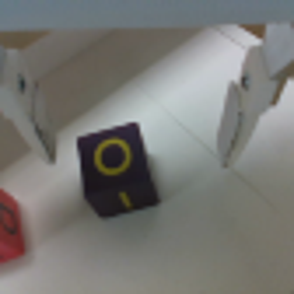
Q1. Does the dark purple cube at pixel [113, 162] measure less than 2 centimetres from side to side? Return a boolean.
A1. false

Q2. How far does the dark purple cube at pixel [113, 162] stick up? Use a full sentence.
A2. The dark purple cube at pixel [113, 162] rises 3.6 centimetres from the table.

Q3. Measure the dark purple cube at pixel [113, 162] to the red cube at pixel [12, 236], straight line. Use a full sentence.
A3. Going straight from the dark purple cube at pixel [113, 162] to the red cube at pixel [12, 236] covers 6.8 centimetres.

